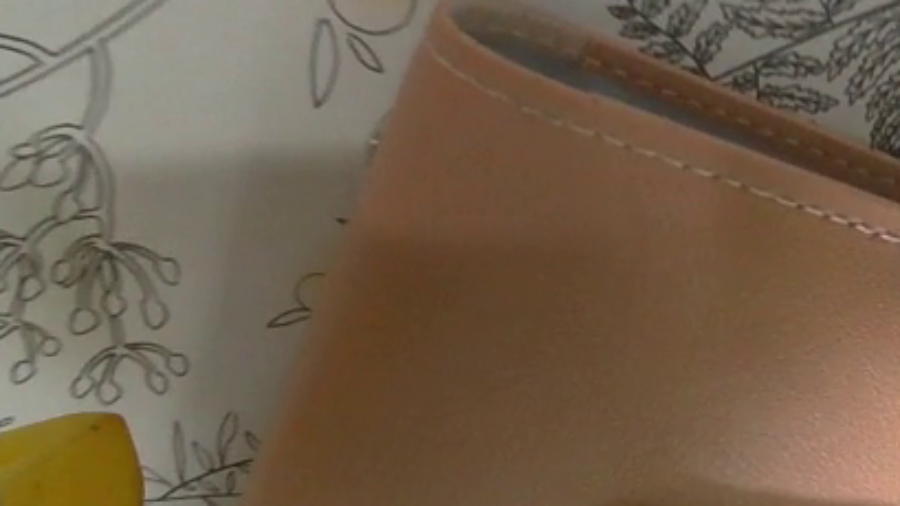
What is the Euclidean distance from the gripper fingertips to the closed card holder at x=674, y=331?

2.1 centimetres.

